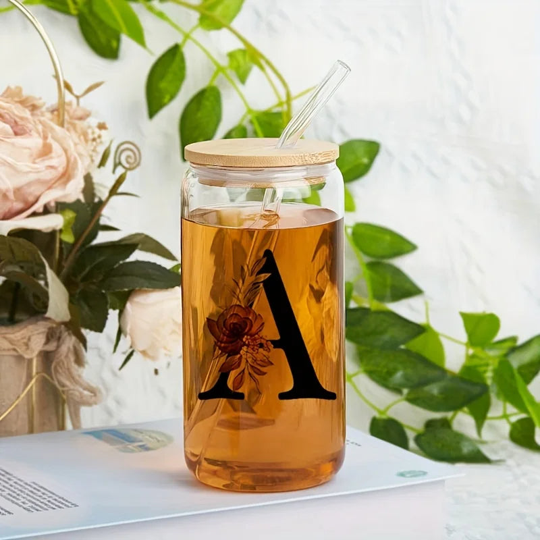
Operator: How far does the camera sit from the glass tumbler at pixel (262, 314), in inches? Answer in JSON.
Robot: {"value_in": 26.8}
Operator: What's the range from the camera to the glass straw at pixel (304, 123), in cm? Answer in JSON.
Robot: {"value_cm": 69.9}
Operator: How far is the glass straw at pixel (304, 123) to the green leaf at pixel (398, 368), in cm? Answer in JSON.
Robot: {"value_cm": 29.0}
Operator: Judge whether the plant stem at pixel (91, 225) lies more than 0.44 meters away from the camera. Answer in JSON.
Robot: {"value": true}
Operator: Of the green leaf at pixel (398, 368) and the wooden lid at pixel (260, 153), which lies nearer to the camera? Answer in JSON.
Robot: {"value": "wooden lid"}
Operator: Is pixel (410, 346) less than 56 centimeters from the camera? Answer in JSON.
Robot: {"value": false}
